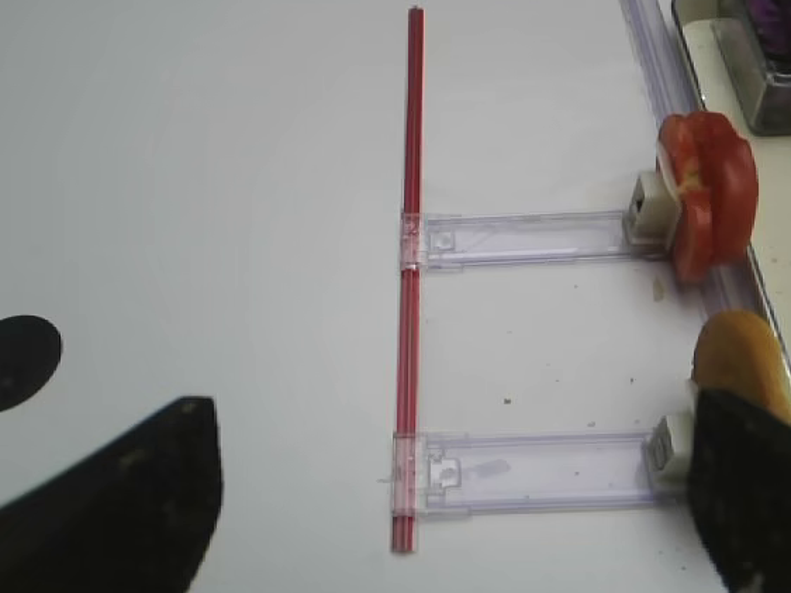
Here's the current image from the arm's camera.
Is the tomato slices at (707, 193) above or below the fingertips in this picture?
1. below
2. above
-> 2. above
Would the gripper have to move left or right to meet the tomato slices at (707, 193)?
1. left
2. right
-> 2. right
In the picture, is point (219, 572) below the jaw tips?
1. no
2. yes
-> 2. yes
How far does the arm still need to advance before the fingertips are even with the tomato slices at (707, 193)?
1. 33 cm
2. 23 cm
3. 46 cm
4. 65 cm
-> 2. 23 cm
